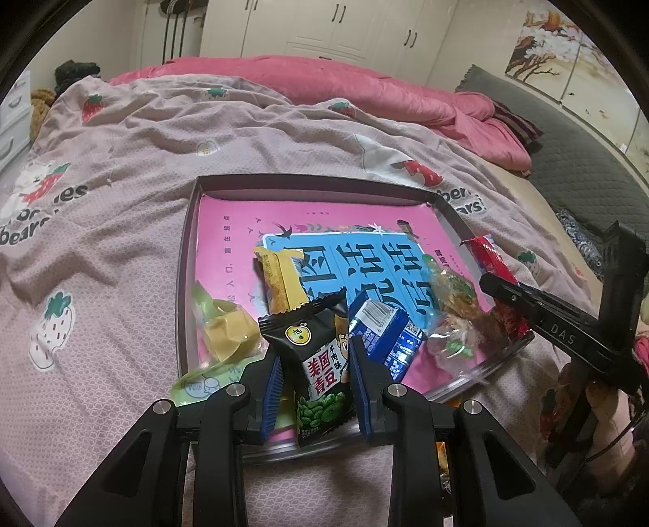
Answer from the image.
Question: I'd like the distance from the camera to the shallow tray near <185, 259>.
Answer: ~15.1 centimetres

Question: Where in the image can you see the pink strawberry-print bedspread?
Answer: <121, 170>

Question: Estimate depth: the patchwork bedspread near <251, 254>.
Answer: I can't answer that: there isn't a patchwork bedspread in the photo.

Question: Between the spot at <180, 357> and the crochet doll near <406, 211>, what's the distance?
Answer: I can't spot any crochet doll.

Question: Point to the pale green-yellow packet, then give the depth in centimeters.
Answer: <223, 328>, 12.6 centimetres

